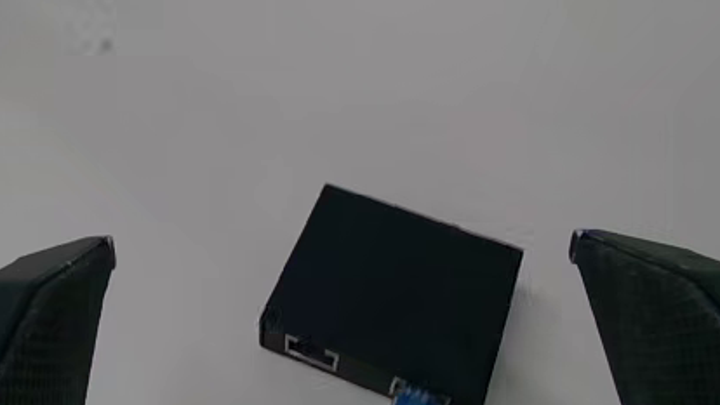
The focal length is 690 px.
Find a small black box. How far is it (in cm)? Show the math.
Location: (390, 298)
Opposite edges: (287, 265), (500, 340)
Apparent span = √((500 − 287)² + (340 − 265)²) = 226 px
Actual span ≈ 5.3 cm
Depth = focal length × actual span ÷ apparent span = 690 × 5.3 ÷ 226 = 16.2 cm
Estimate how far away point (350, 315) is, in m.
0.163
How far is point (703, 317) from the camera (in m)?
0.072
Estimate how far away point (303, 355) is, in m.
0.169
